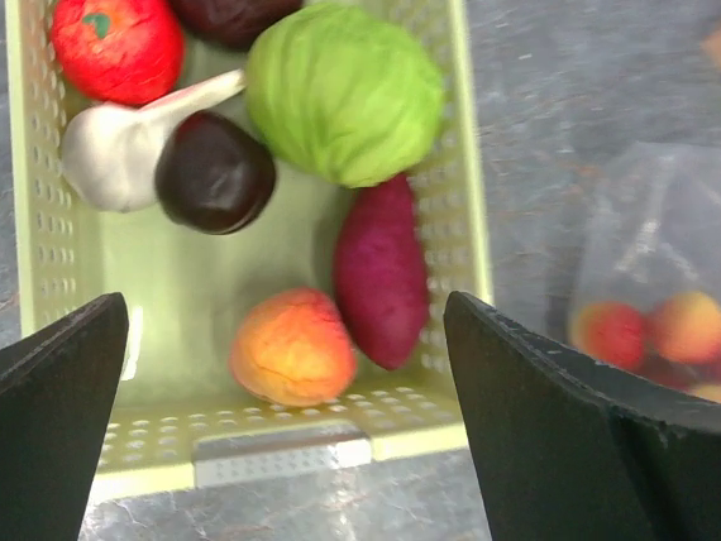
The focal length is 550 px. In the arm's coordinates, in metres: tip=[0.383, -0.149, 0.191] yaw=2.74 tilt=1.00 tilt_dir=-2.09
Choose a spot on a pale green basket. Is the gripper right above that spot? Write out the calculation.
Pale green basket: at (189, 276)
Where the gripper would land: (234, 303)
Error right in the image: about -0.026 m
Error up in the image: about 0.015 m
Image right, in the arm's axes = (cos(yaw), sin(yaw)) = (cos(2.74), sin(2.74)) = (-0.920, 0.391)
Image up, in the arm's axes = (-sin(yaw), cos(yaw)) = (-0.391, -0.920)
Move = error right * image right + error up * image up = -0.026 * (-0.920, 0.391) + 0.015 * (-0.391, -0.920) = (0.018, -0.024) m
Target = tip + move = (0.383, -0.149) + (0.018, -0.024) = (0.401, -0.173) m
Distance to move = sqrt(0.018^2 + (-0.024)^2) = 0.030 m
Lined up (within 0.02 m)? 0.030 >= 0.02, so no
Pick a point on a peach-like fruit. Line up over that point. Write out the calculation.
Peach-like fruit: at (294, 363)
Where the gripper would land: (234, 303)
Error right in the image: about 0.024 m
Error up in the image: about -0.029 m
Image right, in the arm's axes = (cos(yaw), sin(yaw)) = (cos(2.74), sin(2.74)) = (-0.920, 0.391)
Image up, in the arm's axes = (-sin(yaw), cos(yaw)) = (-0.391, -0.920)
Move = error right * image right + error up * image up = 0.024 * (-0.920, 0.391) + (-0.029) * (-0.391, -0.920) = (-0.011, 0.036) m
Target = tip + move = (0.383, -0.149) + (-0.011, 0.036) = (0.372, -0.113) m
Distance to move = sqrt((-0.011)^2 + 0.036^2) = 0.038 m
Lined up to begin with (within 0.02 m)? 0.038 >= 0.02, so no
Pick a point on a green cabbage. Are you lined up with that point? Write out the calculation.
Green cabbage: at (342, 76)
Where the gripper would land: (234, 303)
Error right in the image: about 0.038 m
Error up in the image: about 0.098 m
Image right, in the arm's axes = (cos(yaw), sin(yaw)) = (cos(2.74), sin(2.74)) = (-0.920, 0.391)
Image up, in the arm's axes = (-sin(yaw), cos(yaw)) = (-0.391, -0.920)
Move = error right * image right + error up * image up = 0.038 * (-0.920, 0.391) + 0.098 * (-0.391, -0.920) = (-0.073, -0.075) m
Target = tip + move = (0.383, -0.149) + (-0.073, -0.075) = (0.310, -0.224) m
Distance to move = sqrt((-0.073)^2 + (-0.075)^2) = 0.105 m
Lined up (within 0.02 m)? 0.105 >= 0.02, so no
